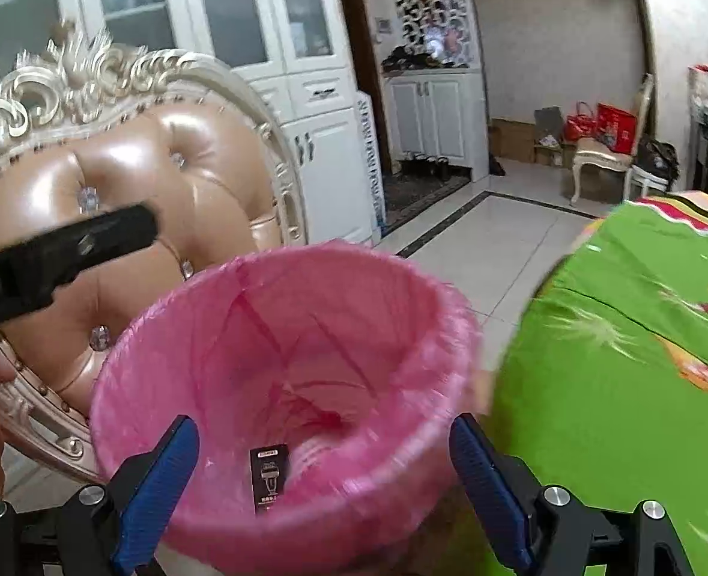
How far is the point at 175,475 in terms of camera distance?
8.4 cm

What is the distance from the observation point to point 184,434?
0.095 meters

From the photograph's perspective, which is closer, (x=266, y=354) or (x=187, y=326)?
(x=187, y=326)

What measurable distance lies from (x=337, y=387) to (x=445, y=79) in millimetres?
3063

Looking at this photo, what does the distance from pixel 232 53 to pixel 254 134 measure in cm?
100.5

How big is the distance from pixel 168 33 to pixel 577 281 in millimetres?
1381

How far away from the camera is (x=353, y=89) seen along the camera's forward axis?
5.536 feet

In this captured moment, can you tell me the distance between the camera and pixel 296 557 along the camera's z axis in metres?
0.125

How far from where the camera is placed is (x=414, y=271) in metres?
0.251

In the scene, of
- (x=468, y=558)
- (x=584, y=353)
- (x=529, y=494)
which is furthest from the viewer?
(x=584, y=353)

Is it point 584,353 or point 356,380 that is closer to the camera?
point 584,353

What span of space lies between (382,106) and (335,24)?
1.653 metres

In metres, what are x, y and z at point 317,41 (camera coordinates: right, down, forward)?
(-0.142, -1.148, 1.434)

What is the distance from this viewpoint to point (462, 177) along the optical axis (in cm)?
308.3

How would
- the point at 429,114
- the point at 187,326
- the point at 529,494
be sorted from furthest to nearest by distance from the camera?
the point at 429,114, the point at 187,326, the point at 529,494

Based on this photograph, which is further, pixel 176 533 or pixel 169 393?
pixel 169 393

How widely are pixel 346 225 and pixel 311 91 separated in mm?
711

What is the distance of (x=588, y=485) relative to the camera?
0.139 m

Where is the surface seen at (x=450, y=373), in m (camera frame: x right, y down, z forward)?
(0.047, 0.040, 0.171)

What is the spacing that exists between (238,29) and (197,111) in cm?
109.5

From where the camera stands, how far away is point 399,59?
9.513 ft

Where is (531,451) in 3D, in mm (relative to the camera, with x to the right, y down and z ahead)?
(96, 83, 166)

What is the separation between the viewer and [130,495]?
63 mm
